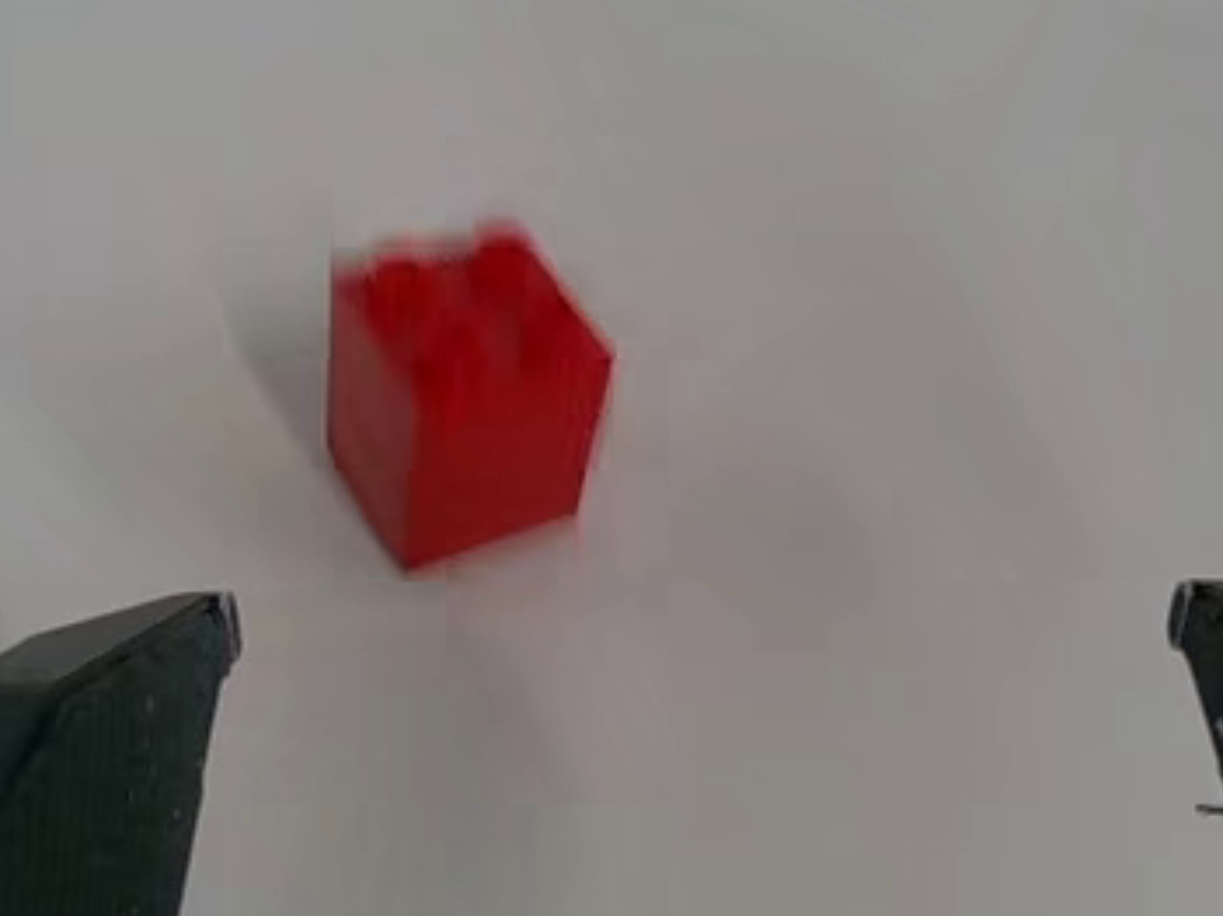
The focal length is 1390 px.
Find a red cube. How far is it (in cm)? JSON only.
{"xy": [461, 391], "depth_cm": 17.3}
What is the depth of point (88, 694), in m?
0.08
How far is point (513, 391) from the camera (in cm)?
17.6
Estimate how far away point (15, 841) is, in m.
0.07
